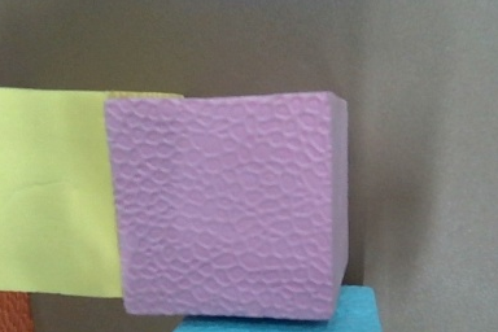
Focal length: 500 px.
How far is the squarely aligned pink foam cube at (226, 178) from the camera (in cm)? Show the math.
Actual span ≈ 5.7 cm
Endpoints: (226, 97), (226, 315)
Apparent span = 315 - 97 = 218 px
Depth = focal length × actual span / apparent span = 500 × 5.7 / 218 = 13.1 cm
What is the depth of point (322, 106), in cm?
12.1
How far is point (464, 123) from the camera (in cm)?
17.8
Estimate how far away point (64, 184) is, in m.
0.14
